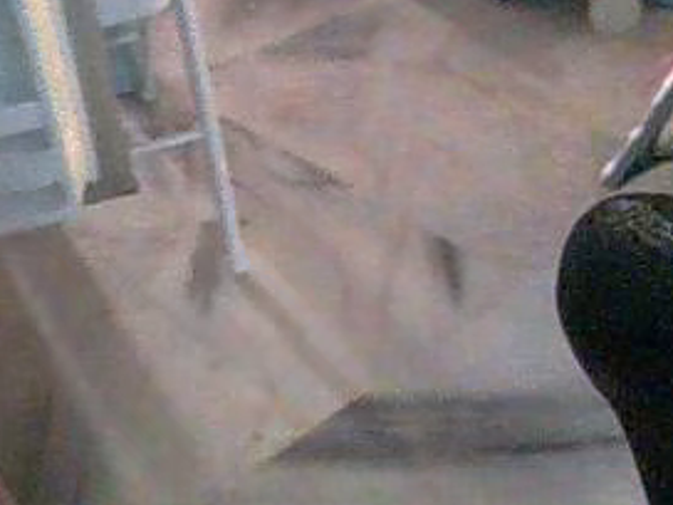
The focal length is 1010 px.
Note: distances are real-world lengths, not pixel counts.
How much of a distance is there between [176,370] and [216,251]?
0.18m

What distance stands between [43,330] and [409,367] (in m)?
0.42

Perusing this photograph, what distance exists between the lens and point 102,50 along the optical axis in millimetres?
798

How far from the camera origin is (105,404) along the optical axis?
3.518ft

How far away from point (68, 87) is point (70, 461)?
415mm

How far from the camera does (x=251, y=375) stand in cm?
109.4

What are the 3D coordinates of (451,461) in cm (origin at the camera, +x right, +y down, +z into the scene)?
(10.8, 20.1, 101.0)

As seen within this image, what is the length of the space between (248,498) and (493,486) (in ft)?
0.76

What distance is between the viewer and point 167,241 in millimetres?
1242

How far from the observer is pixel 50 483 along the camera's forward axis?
100.7 cm

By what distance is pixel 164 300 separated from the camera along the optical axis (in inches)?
46.17

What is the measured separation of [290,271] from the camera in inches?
47.14

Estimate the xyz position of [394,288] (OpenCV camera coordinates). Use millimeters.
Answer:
(63, 40, 1169)

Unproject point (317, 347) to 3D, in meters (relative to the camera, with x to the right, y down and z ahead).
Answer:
(-0.023, 0.103, 1.114)

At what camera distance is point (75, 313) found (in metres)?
1.17

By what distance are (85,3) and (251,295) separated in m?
0.48

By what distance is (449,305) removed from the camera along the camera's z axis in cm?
114.7
